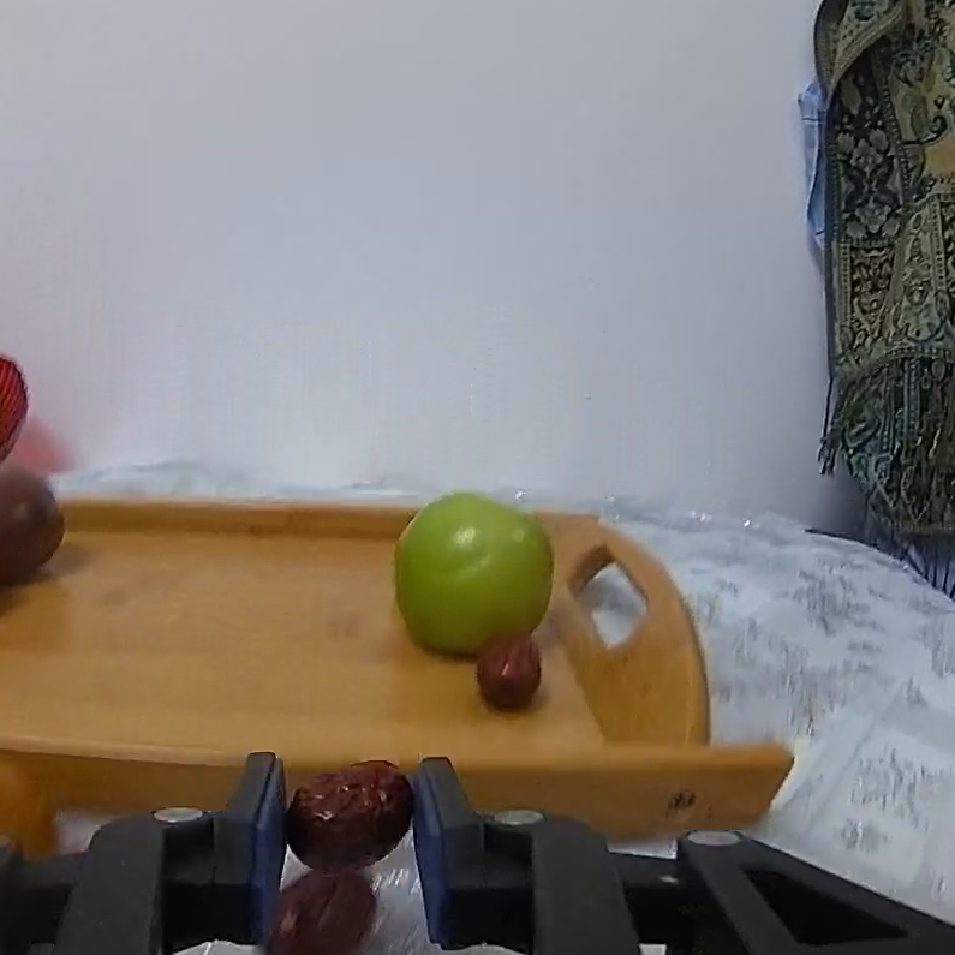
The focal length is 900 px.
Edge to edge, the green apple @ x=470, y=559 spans 5.6 cm.
